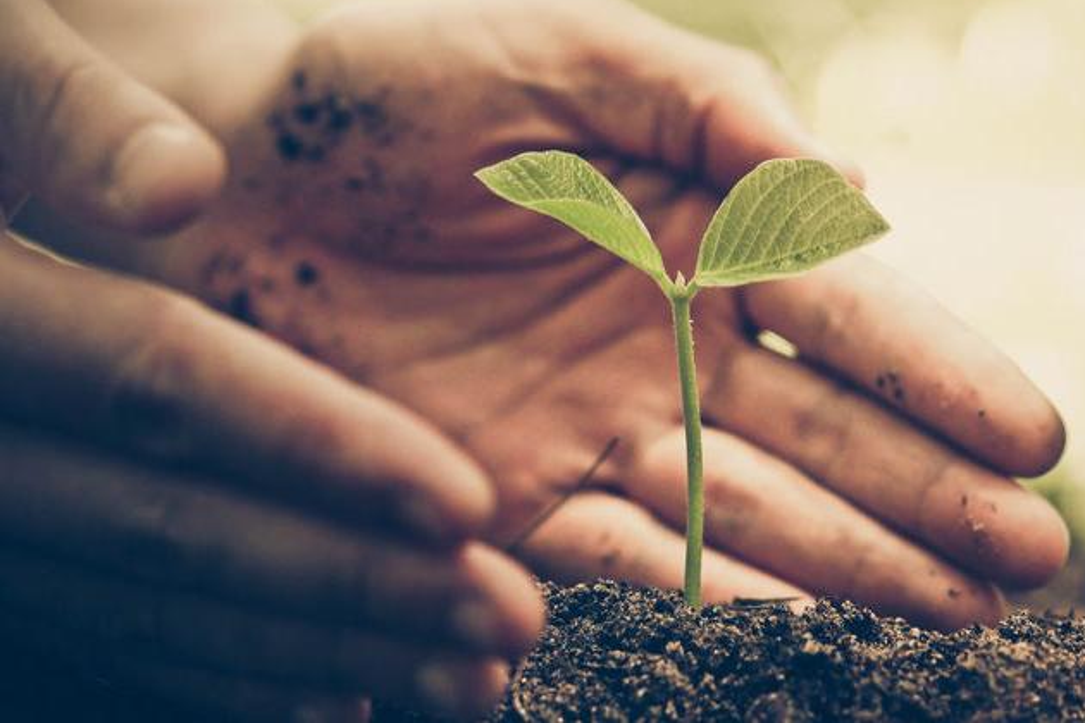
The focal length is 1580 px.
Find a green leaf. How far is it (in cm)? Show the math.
Location: (784, 224)
Opposite edges: (696, 260), (863, 195)
Span in the image = √((863 - 696)² + (260 - 195)²) = 179 px
Actual span ≈ 3.4 cm
Distance = focal length · actual span / span in the image = 1580 · 3.4 / 179 = 30.0 cm
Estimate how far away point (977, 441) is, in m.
0.378
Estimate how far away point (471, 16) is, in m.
0.360
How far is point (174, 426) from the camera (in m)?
0.275
